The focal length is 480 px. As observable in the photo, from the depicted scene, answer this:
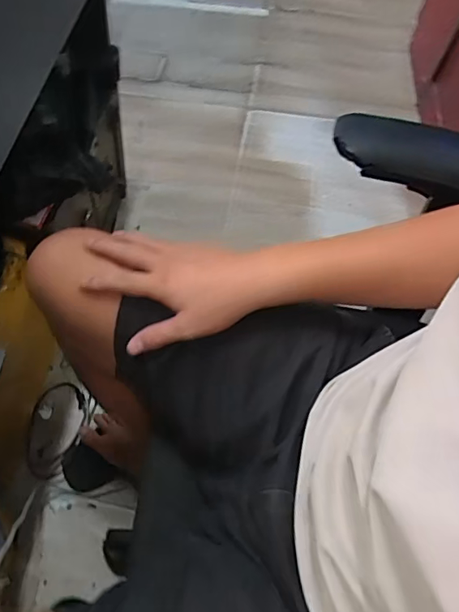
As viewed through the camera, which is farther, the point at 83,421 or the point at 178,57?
the point at 178,57

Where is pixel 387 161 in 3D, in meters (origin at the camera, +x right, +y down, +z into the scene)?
(0.144, -0.140, 0.495)

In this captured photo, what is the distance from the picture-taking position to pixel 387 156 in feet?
1.629

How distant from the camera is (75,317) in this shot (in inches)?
19.96

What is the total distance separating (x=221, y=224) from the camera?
4.139 feet

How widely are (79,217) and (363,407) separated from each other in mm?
757

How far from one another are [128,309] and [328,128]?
1136 millimetres

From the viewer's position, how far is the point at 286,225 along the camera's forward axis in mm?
1283

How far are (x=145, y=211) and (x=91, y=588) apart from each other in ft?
2.795

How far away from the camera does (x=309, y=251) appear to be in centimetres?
46.2

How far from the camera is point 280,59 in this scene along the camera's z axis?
1.625 meters

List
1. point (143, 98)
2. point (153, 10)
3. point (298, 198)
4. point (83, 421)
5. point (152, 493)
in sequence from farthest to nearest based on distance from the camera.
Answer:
point (153, 10)
point (143, 98)
point (298, 198)
point (83, 421)
point (152, 493)

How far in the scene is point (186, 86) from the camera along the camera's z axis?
1.501 meters

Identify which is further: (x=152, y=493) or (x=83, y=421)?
(x=83, y=421)

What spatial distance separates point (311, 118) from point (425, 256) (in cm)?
113.9

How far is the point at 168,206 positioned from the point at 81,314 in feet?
2.616

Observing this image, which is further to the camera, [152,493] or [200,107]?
[200,107]

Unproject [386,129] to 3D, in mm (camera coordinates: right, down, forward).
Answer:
(149, -177, 512)

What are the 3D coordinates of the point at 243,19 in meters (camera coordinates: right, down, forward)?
(0.033, -1.026, 1.736)

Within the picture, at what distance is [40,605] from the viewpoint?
763 mm

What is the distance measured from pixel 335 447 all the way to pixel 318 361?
0.381 feet

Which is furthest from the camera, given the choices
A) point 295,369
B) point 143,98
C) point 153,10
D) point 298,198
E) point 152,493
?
point 153,10

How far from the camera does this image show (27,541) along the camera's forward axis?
2.683 feet
